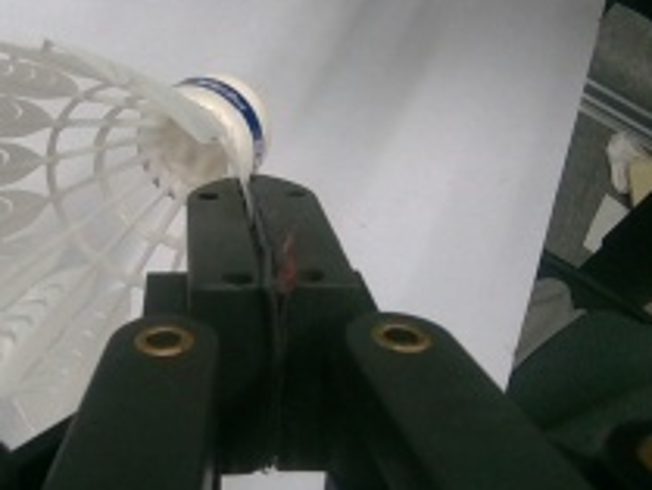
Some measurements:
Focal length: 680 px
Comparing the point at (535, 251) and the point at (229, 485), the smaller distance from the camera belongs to the point at (229, 485).
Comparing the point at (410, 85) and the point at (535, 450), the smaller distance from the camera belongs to the point at (535, 450).
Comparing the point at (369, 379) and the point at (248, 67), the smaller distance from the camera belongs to the point at (369, 379).
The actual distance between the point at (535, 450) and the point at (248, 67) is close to 0.193 meters.
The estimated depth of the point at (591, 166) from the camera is 1.230 meters.
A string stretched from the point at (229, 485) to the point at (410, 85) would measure 0.157 meters.
